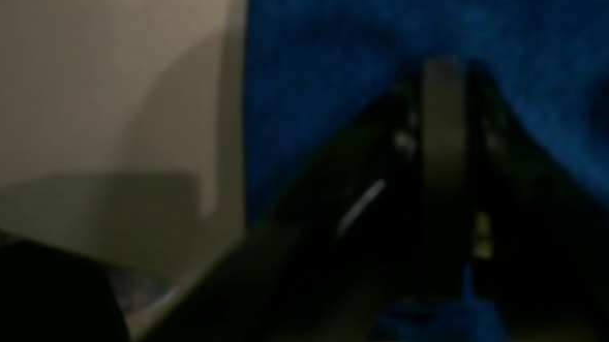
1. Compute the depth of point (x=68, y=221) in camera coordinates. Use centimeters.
14.4 cm
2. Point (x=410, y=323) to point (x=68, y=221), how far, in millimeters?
81 mm
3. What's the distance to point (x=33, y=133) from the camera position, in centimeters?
14.3 cm
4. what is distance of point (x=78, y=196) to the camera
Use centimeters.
14.3 cm
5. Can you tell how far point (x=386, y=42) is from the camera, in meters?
0.122 m
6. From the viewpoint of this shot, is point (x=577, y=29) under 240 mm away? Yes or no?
yes
